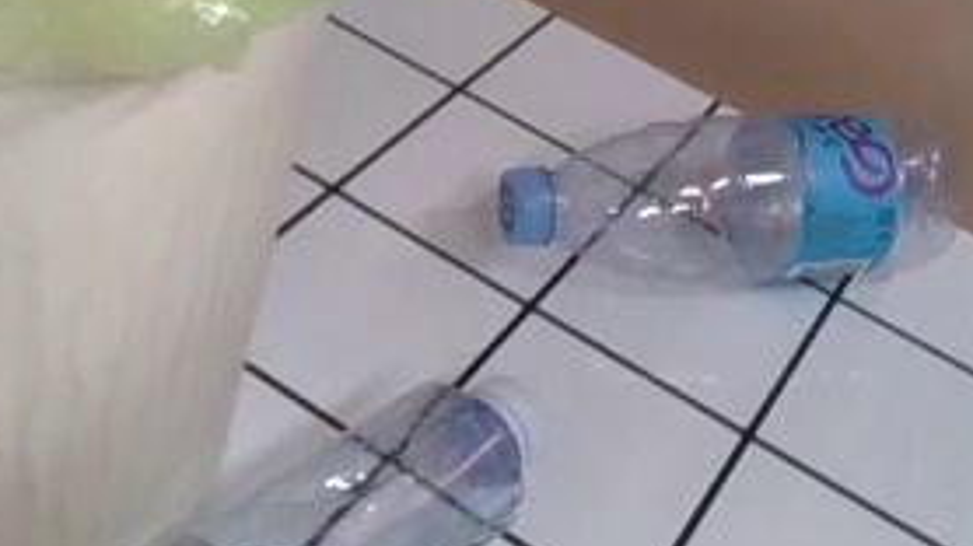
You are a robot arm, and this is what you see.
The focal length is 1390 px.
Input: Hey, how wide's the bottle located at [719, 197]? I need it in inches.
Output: 3 in
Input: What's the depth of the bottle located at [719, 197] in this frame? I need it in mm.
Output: 577 mm
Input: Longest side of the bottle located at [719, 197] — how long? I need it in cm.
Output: 19 cm
